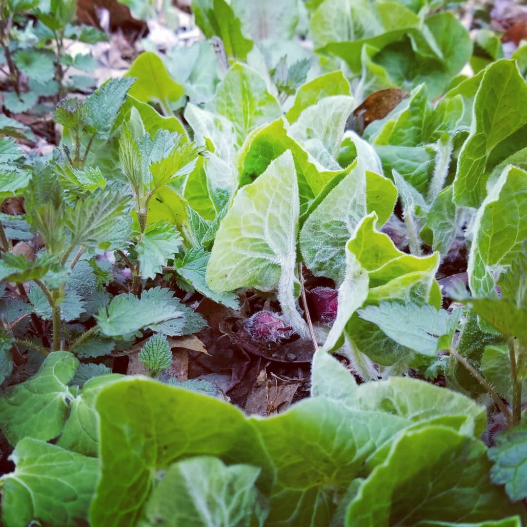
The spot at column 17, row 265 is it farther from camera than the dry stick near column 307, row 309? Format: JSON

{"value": false}

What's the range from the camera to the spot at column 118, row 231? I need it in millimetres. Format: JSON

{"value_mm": 296}

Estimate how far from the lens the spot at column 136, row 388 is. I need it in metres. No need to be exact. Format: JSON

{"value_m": 0.25}

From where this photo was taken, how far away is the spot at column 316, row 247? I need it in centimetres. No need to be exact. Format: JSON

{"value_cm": 35}

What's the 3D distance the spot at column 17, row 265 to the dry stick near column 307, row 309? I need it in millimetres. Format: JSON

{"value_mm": 138}

